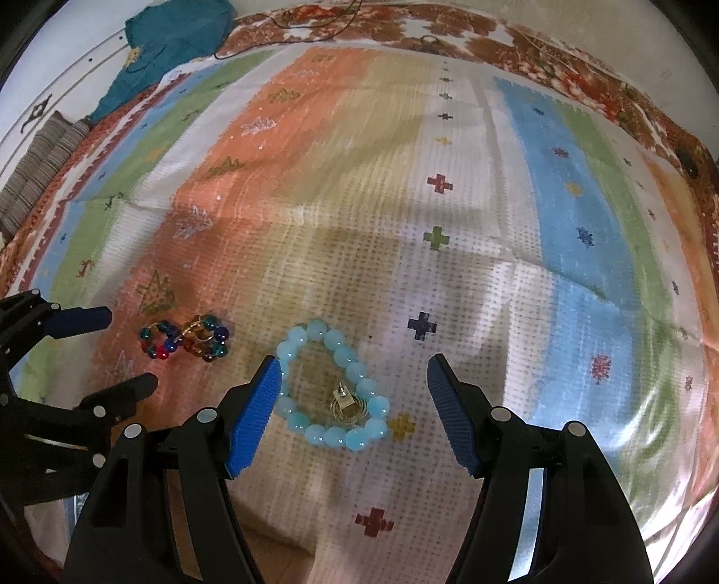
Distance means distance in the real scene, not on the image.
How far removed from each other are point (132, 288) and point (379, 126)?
25.9cm

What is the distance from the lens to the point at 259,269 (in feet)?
0.562

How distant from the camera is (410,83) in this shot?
0.268 metres

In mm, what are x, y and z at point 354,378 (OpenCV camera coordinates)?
(-2, 45, 141)

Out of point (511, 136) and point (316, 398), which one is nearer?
point (316, 398)

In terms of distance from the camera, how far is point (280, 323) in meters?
0.157

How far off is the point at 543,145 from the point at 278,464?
1.215ft

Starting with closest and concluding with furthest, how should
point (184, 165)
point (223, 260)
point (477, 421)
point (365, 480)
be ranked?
point (477, 421) < point (365, 480) < point (223, 260) < point (184, 165)

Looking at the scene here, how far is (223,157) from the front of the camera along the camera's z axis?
0.721 feet

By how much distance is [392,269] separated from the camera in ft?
0.537

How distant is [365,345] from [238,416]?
85 mm

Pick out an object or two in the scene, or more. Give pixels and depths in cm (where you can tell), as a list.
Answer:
- small gold charm [346,404]: 13.7 cm
- multicoloured bracelet [184,344]
- pale blue bracelet [330,389]

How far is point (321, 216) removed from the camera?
0.182 m

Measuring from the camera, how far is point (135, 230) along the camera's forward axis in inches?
7.44

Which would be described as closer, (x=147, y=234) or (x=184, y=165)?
(x=147, y=234)

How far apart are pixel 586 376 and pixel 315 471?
0.179 m

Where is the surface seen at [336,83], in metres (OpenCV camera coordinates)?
(-0.027, -0.259, 0.268)

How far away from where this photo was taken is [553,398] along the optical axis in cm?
12.8
